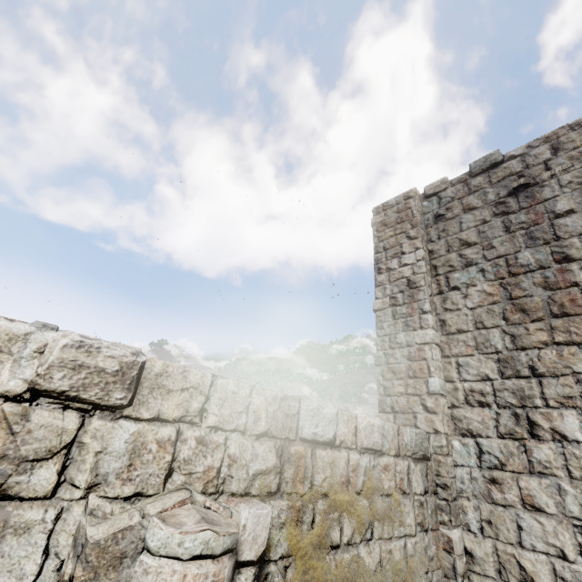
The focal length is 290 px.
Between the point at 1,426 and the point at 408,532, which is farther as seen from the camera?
the point at 408,532

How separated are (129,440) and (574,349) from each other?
243 inches

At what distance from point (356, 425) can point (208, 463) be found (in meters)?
2.17

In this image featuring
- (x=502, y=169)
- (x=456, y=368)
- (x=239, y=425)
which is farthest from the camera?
(x=502, y=169)

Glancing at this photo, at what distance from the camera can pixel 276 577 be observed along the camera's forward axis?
2.52 metres

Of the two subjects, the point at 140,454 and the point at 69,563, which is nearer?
the point at 69,563

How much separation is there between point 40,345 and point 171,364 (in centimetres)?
85

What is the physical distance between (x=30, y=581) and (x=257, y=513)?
134 cm

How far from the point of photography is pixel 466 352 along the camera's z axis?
5715 millimetres

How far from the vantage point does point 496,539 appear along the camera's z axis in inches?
175

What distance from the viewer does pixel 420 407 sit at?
562cm

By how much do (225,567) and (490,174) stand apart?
27.4ft

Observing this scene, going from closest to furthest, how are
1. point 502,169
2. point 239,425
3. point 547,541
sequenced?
point 239,425, point 547,541, point 502,169

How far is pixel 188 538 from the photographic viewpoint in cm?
171

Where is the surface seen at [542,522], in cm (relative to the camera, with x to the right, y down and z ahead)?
(360, 331, 417)

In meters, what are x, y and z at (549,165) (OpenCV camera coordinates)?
(5.26, -2.54, 5.91)

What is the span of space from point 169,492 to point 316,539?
1745mm

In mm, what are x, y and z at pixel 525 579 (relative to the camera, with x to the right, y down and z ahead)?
(3288, 4054, 4086)

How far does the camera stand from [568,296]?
4.89 meters

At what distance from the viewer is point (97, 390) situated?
1.94 m

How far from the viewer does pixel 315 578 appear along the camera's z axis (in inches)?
110

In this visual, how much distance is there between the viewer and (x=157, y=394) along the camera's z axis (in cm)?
224

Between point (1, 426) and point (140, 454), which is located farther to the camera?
point (140, 454)
